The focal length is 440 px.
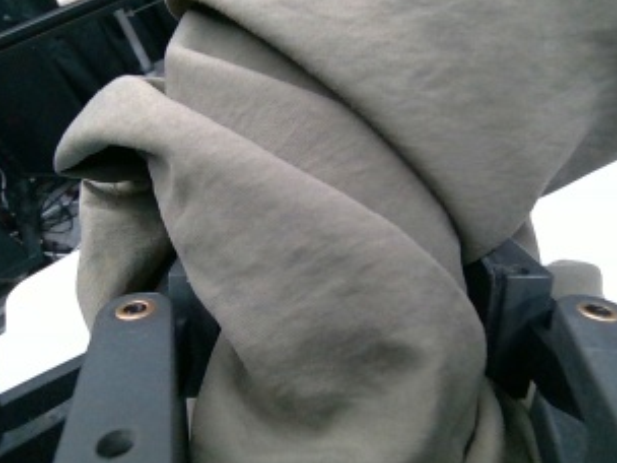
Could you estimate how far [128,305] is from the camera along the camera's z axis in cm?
7.6

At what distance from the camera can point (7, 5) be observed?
1279 millimetres

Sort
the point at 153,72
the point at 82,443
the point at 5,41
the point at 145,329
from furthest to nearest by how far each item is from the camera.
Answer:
the point at 153,72
the point at 5,41
the point at 145,329
the point at 82,443

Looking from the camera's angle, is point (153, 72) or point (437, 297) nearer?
point (437, 297)

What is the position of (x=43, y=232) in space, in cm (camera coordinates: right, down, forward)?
(-98.0, 0.4, 162.1)

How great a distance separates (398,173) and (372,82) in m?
0.01

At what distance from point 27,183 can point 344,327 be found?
2.08 metres

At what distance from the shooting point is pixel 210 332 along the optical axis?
78 mm

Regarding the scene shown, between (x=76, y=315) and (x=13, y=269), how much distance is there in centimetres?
122.7

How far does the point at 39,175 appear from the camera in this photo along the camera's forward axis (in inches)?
69.81

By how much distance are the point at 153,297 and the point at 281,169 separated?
3.4 cm

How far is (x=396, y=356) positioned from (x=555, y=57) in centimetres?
5.1

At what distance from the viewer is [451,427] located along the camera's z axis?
66 millimetres

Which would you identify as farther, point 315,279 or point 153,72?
point 153,72

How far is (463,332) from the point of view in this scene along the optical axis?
6.7 cm

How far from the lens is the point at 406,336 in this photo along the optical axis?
6.4 cm

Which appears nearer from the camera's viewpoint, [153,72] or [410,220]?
[410,220]

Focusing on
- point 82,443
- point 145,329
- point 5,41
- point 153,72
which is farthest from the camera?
point 153,72

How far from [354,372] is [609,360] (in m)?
0.04

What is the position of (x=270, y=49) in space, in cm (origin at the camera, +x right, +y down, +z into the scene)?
(-0.6, -2.8, 6.8)

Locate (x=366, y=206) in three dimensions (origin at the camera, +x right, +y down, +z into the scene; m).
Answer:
(0.009, -0.004, 0.067)

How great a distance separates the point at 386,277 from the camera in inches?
2.50

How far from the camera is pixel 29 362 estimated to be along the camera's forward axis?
38.0cm
